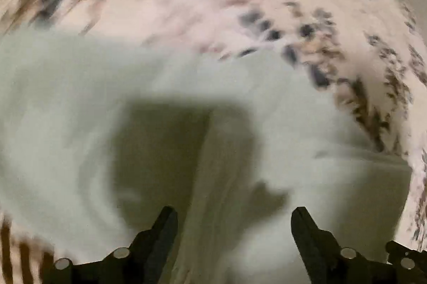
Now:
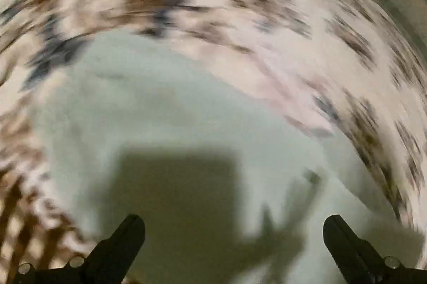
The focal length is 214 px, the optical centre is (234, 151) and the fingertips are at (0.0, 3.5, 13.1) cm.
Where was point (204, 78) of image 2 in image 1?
[87, 39]
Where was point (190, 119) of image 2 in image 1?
[75, 89]
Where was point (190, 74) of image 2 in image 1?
[73, 42]
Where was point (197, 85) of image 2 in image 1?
[80, 50]
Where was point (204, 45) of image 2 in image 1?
[91, 3]
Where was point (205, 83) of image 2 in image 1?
[89, 45]
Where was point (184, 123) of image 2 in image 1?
[70, 95]
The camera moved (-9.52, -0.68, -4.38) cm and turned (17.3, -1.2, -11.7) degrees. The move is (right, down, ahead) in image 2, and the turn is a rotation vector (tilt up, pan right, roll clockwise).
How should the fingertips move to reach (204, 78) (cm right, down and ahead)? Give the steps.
Same point in image 1: (87, 39)
Lens distortion: too large to triangulate
Depth by eye ≈ 25.7 cm
Right of the camera ≈ -3.7 cm
Down from the camera ≈ -9.2 cm
From the fingertips = (right, down, depth) - fingertips = (-3.7, -9.2, 25.7) - (0.0, 3.5, 13.1) = (-3.7, -12.7, 12.6) cm
Is that point where the fingertips would close? no
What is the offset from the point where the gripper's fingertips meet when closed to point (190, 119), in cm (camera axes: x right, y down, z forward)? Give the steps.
Same point in image 1: (75, 89)
Lens distortion: too large to triangulate
Depth by eye ≈ 23.3 cm
Right of the camera = (x - centre x) · depth / focal length = (190 - 234) · 23.3 / 214 = -4.8 cm
Down from the camera = (y - centre y) · depth / focal length = (119 - 151) · 23.3 / 214 = -3.5 cm
From the fingertips = (right, down, depth) - fingertips = (-4.8, -3.5, 23.3) - (0.0, 3.5, 13.1) = (-4.8, -7.0, 10.2) cm
Is that point where the fingertips would close? no
